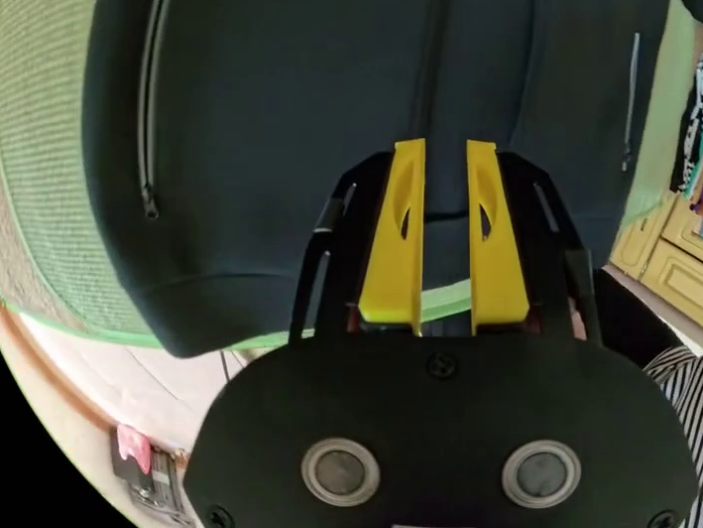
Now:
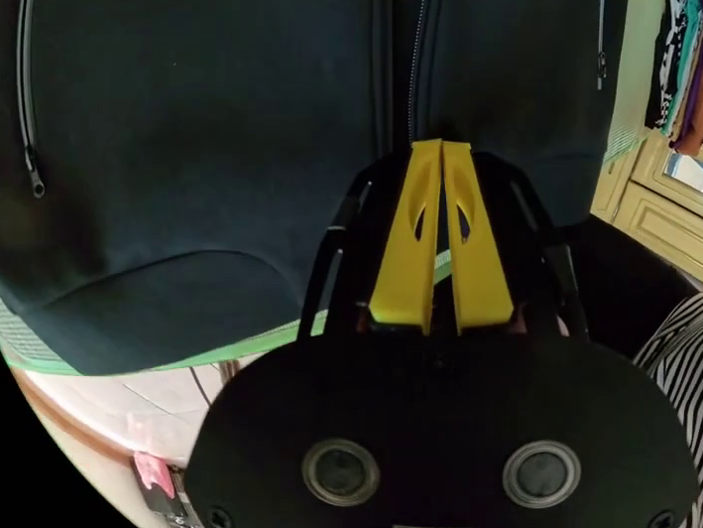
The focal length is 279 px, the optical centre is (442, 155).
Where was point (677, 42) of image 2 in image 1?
[702, 116]
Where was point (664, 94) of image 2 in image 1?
[688, 162]
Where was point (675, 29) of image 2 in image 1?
[700, 105]
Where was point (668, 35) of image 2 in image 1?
[694, 110]
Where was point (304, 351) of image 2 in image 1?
on the gripper
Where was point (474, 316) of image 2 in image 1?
on the gripper
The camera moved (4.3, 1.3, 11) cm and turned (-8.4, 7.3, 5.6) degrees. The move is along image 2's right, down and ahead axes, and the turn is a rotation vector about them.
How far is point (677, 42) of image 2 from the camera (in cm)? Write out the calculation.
In image 1: (702, 116)
Lens distortion: too large to triangulate
Depth by eye ≈ 46.0 cm
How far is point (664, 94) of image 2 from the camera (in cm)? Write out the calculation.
In image 1: (688, 162)
Lens distortion: too large to triangulate
Depth by eye ≈ 52.2 cm
